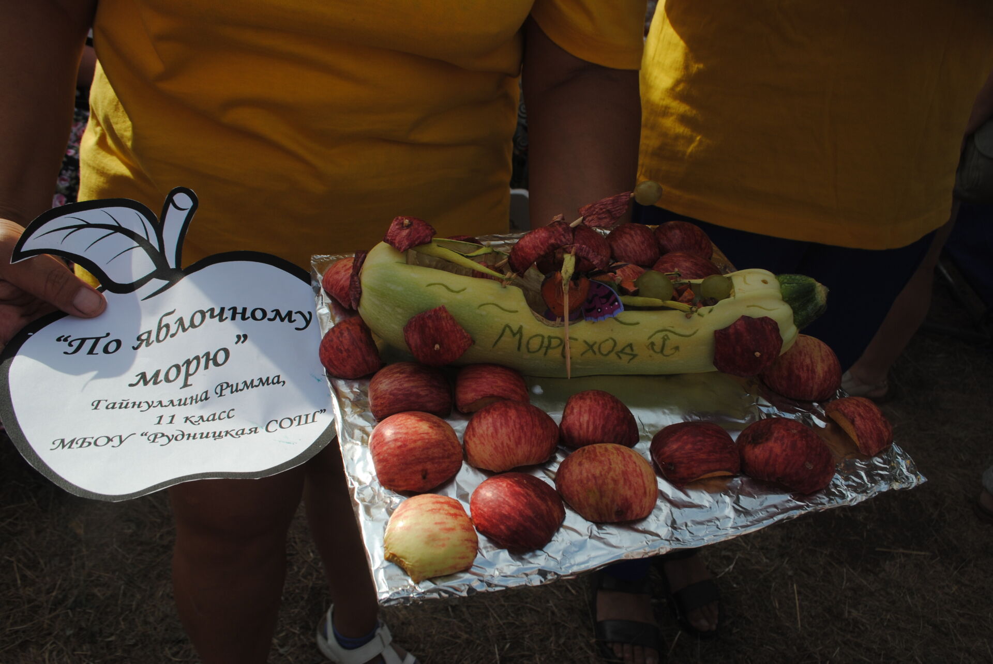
**How much is the width of the peeled apple piece?**
Somewhere near 5.6 centimetres.

**How long does the zucchini boat measure from end to end?**
around 32.1 centimetres

**Camera-wise, the red apple @ (x=608, y=483) or the dark blue shorts @ (x=827, y=266), which is closer?**
The red apple sits closer.

**Set the gripper width for the red apple @ (x=608, y=483): how wide is it?**
6.7 centimetres or so.

